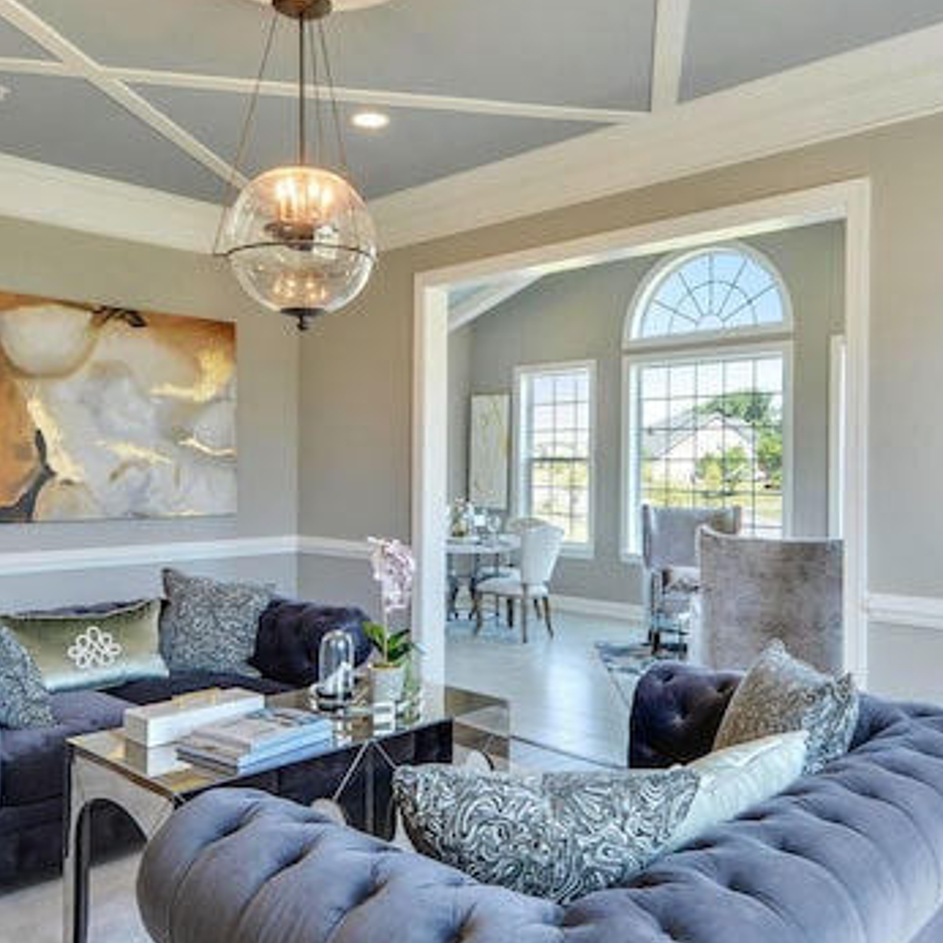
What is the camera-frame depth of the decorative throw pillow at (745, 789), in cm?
165.3
